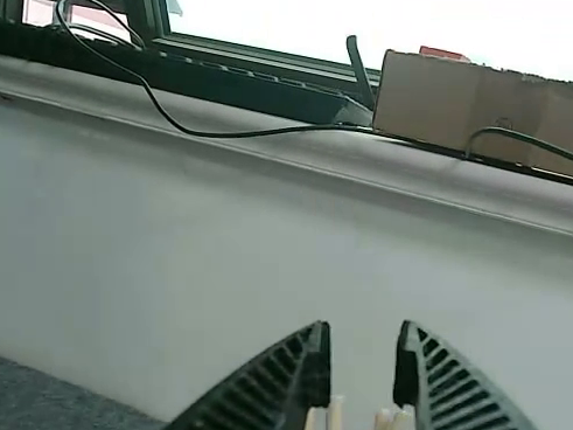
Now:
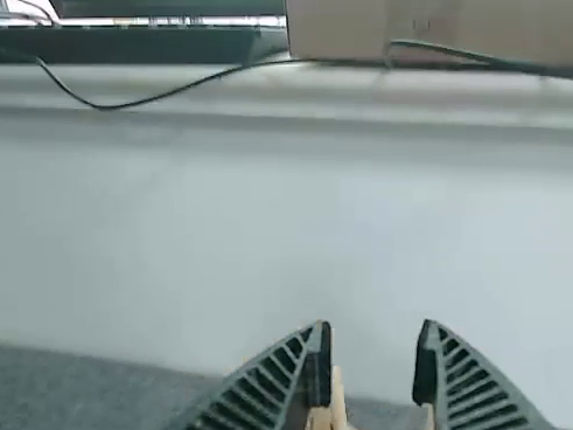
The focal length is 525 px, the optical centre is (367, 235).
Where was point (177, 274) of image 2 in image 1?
[192, 313]
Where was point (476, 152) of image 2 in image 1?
[524, 256]
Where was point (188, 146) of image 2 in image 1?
[245, 191]
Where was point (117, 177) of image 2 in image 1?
[165, 204]
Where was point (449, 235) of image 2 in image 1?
[479, 333]
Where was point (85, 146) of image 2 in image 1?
[145, 169]
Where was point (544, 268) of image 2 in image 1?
[568, 388]
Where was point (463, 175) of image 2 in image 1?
[506, 276]
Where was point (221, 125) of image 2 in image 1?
[283, 178]
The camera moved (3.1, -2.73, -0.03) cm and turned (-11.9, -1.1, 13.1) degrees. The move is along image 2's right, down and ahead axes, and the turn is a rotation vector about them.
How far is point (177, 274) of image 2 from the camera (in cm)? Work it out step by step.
In image 1: (192, 313)
Lens distortion: small
With the camera's turn undone = (192, 313) rotated by (11.9, 1.1, -13.1) degrees = (215, 240)
Parallax in x = 215 − 177 = 38 px
Pixels from centre = 215 − 367 = -152 px
Depth = (focal length × move right − pixels from centre × move ahead) ÷ parallax = (525 × 3.1 − (-152) × (-0.03)) ÷ 38 = (1627.5 − 4.56) ÷ 38 = 1622.94 ÷ 38 = 42.7 cm
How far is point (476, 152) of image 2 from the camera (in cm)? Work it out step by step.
In image 1: (524, 256)
Lens distortion: small
With the camera's turn undone = (524, 256) rotated by (11.9, 1.1, -13.1) degrees = (526, 108)
Parallax in x = 526 − 476 = 50 px
Pixels from centre = 526 − 367 = 159 px
Depth = (focal length × move right − pixels from centre × move ahead) ÷ parallax = (525 × 3.1 − 159 × (-0.03)) ÷ 50 = (1627.5 − (-4.77)) ÷ 50 = 1632.27 ÷ 50 = 32.6 cm
